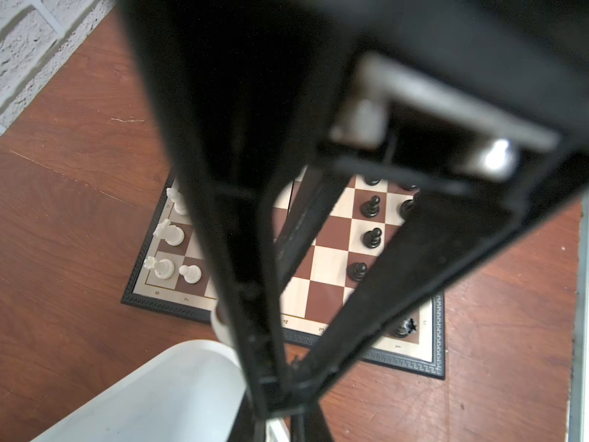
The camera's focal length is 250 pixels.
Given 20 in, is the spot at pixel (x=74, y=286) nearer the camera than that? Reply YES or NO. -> YES
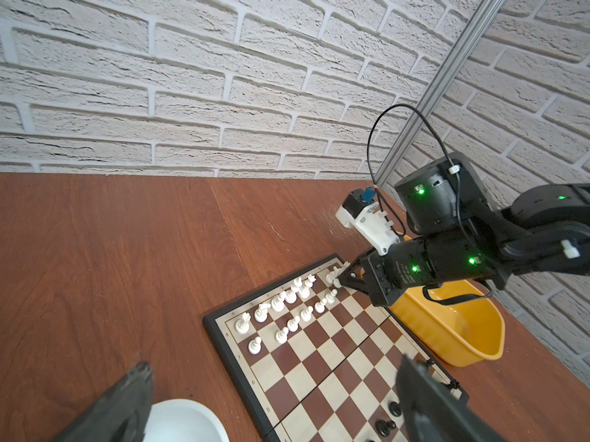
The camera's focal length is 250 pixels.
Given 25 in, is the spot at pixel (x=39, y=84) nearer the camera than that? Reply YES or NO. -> YES
